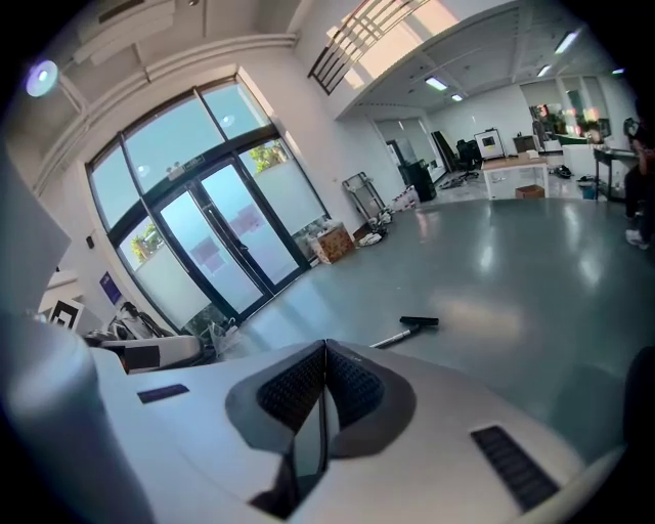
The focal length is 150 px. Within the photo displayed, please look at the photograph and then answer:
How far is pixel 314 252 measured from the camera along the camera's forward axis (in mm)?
2783

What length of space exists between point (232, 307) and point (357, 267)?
213.6 cm

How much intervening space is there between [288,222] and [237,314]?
6.004ft

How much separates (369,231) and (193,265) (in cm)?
310.6

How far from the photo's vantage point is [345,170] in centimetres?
273.7

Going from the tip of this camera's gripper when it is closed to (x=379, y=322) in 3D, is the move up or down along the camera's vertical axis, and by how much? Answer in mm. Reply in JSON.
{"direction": "down", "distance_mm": 393}

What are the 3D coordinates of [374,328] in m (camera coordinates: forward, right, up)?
(1.097, 0.361, -0.479)

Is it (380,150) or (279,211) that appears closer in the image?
(279,211)

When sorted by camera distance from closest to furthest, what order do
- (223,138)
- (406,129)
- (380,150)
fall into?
1. (223,138)
2. (380,150)
3. (406,129)

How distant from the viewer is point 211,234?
6.802 feet

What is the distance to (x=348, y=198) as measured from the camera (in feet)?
9.336

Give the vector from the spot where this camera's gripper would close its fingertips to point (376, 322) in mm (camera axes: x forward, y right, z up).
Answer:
(1023, 393, -398)

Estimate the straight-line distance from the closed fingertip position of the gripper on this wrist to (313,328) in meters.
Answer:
1.466

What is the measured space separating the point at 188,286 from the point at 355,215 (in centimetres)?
321.8

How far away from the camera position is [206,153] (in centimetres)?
178.2

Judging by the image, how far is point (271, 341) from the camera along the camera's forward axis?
62.52 inches

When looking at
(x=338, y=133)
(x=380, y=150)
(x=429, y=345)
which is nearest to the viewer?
(x=429, y=345)

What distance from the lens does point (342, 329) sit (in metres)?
1.254

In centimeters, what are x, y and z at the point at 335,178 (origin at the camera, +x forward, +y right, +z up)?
(267.1, 16.4, 161.4)

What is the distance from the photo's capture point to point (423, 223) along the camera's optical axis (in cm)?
206.6

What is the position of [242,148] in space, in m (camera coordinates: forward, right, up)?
(2.074, -1.432, 1.972)

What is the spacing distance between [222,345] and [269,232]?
192.8cm

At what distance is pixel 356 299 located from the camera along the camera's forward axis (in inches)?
58.86

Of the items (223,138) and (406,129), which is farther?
(406,129)

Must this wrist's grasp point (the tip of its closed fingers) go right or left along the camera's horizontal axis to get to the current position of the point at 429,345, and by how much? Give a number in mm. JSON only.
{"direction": "right", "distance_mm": 619}

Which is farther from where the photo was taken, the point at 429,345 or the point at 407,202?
the point at 407,202

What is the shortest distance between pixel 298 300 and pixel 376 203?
2431 mm
